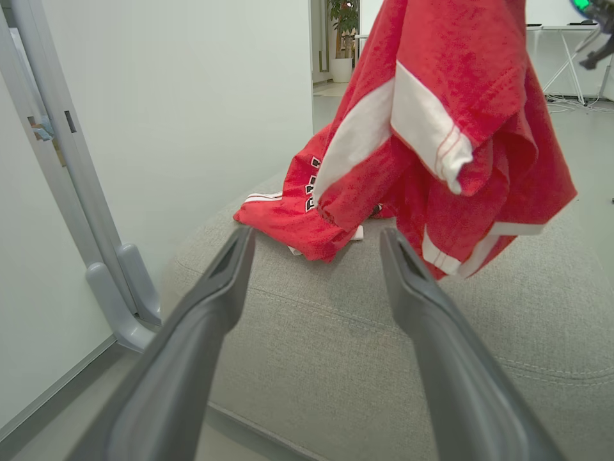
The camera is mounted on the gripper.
> depth from camera for the seat near 359,333
299 mm from the camera.
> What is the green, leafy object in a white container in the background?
It is a potted plant.
> Compare the depth of the spot at pixel 603,147 and the spot at pixel 348,291; which is closer to the camera?
Pretty sure it's the spot at pixel 348,291.
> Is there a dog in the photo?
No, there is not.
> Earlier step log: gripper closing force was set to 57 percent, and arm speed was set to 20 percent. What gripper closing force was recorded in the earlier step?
57 percent
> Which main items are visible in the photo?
Red and white fabric, grey upholstered surface, gripper fingers, white panels, potted plant
> How much farther than the spot at pixel 7,376 is the spot at pixel 602,132 from the camera?
About 1625 mm further away.
